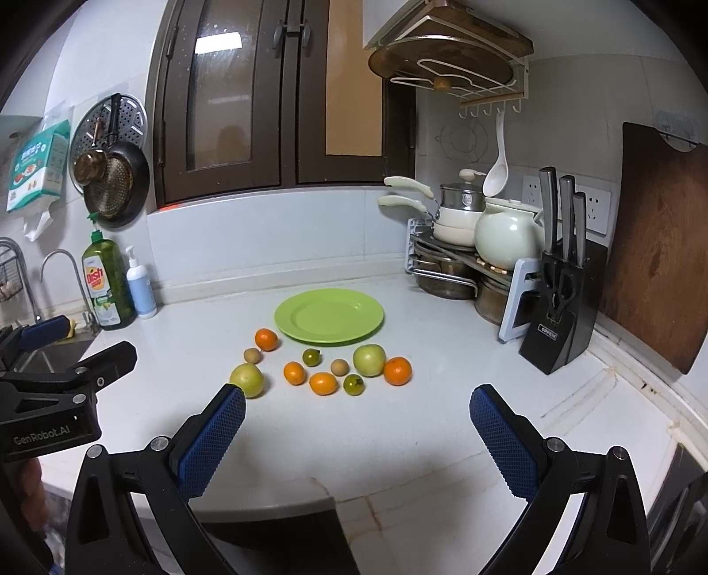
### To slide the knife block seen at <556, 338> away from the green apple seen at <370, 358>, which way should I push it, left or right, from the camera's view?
right

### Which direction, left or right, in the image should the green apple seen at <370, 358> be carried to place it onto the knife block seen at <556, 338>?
right

